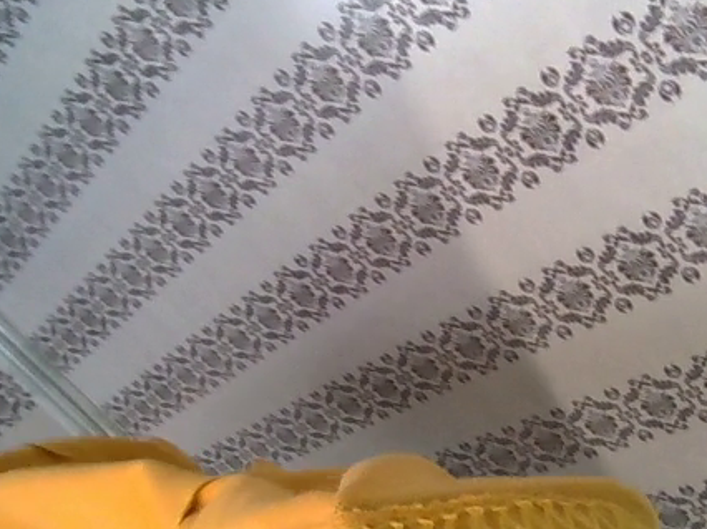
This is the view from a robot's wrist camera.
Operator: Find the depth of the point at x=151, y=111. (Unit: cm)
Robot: 63.8 centimetres.
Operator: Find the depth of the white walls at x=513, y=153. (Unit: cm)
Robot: 51.4 centimetres.
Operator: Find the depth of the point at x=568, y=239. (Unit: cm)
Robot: 53.0 centimetres.
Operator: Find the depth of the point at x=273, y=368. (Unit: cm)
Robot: 75.3 centimetres.
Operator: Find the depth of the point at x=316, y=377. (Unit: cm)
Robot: 73.2 centimetres.
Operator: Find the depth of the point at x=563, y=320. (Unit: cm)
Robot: 56.9 centimetres.
